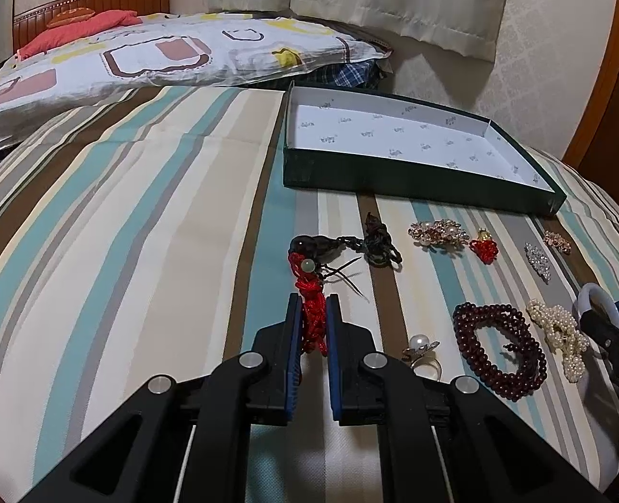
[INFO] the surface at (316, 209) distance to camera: 22.1 cm
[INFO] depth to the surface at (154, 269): 16.3 cm
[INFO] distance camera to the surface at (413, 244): 20.9 cm
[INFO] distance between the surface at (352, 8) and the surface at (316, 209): 98.3 cm
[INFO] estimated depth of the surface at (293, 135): 30.3 cm
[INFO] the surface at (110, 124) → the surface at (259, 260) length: 30.4 cm
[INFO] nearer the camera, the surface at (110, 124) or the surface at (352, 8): the surface at (110, 124)
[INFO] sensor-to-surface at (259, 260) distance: 18.1 cm
